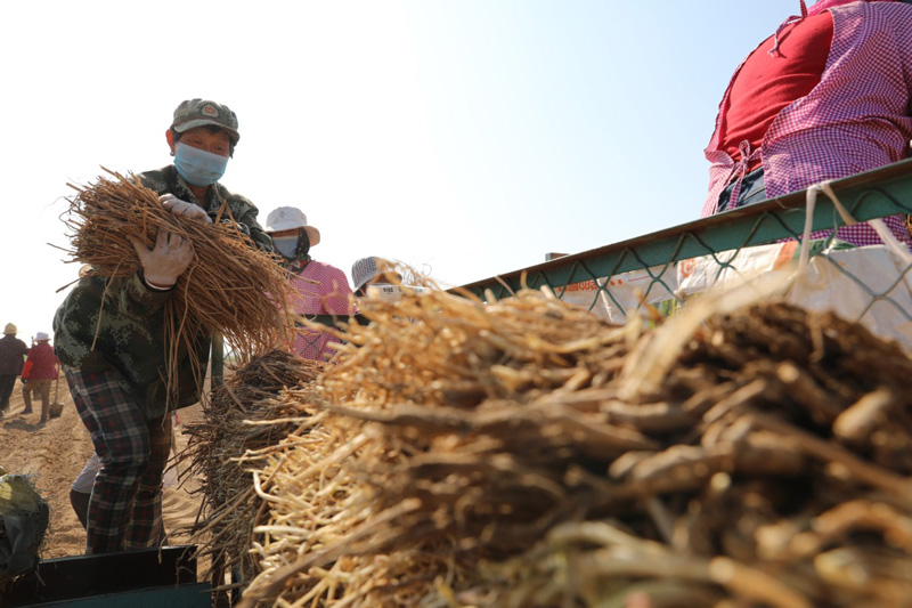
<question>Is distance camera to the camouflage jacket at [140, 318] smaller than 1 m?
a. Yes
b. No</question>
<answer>b.</answer>
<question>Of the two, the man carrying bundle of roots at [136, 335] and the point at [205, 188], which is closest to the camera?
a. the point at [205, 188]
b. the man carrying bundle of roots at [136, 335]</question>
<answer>b.</answer>
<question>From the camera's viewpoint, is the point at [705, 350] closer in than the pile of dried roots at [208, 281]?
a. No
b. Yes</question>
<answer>b.</answer>
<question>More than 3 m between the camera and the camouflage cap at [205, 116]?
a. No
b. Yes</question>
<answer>a.</answer>
